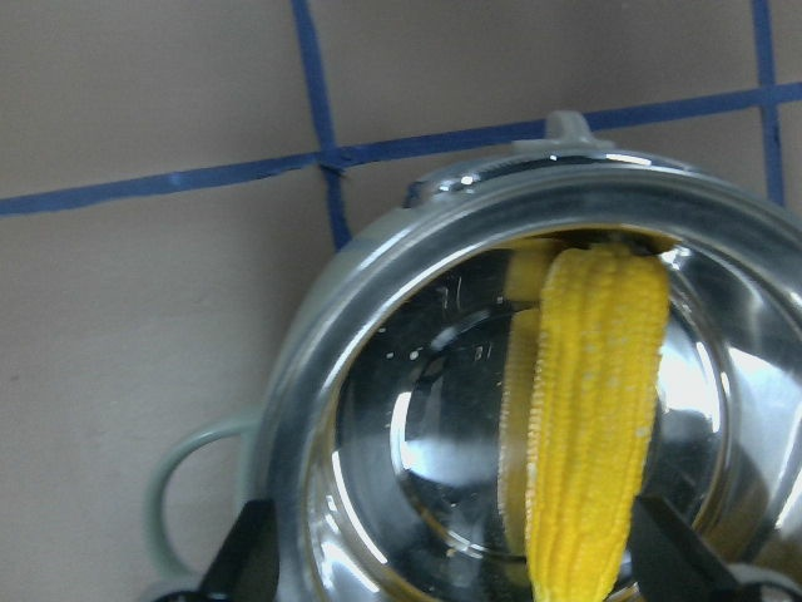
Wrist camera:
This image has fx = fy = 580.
Query: In the wrist camera's image, what's the vertical gap between the corn at pixel [605, 295] and the gripper's pointing direction?
Result: 2.1 inches up
Query: is the gripper right of the corn at pixel [605, 295]
Result: No
Query: How far does the hand have to reach forward to get level with the corn at pixel [605, 295]?
Result: 2.4 inches
